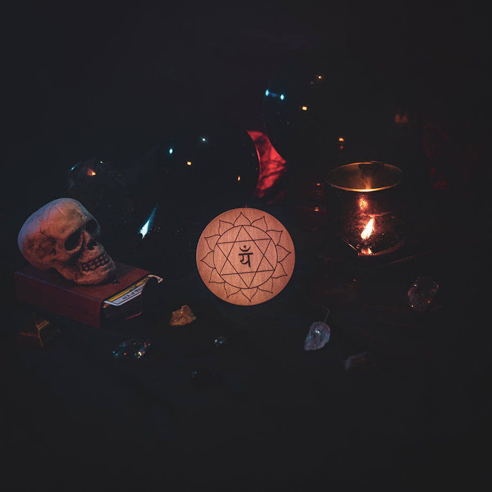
distance from camera to the glass candle holder (mm)? Roughly is fine. Use a full sentence. -> From the viewpoint of this photo, the glass candle holder is 654 millimeters away.
How far should the jaws open to grab the glass candle holder (mm)? Roughly is fine. Use a full sentence. -> The glass candle holder has a width of 78 millimeters.
Check which is bigger: the human skull or the small crystal seen at (131, 349). Use a full sentence. -> Comparing the real dimensions of the human skull and the small crystal seen at (131, 349), the bigger is the human skull.
For the circular wooden disc, is its width over 50 millimeters? (yes/no) -> Yes
check: width of the human skull < 170 millimeters? (yes/no) -> Yes
